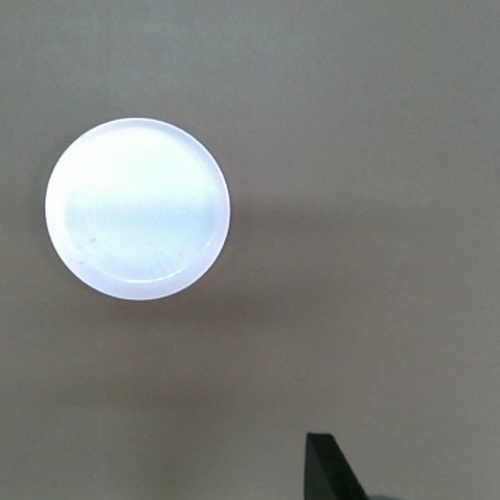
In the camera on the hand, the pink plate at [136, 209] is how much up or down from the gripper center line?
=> Up 5.9 cm
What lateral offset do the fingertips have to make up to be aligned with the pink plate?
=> Left 3.9 cm
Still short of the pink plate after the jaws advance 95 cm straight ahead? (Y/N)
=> N
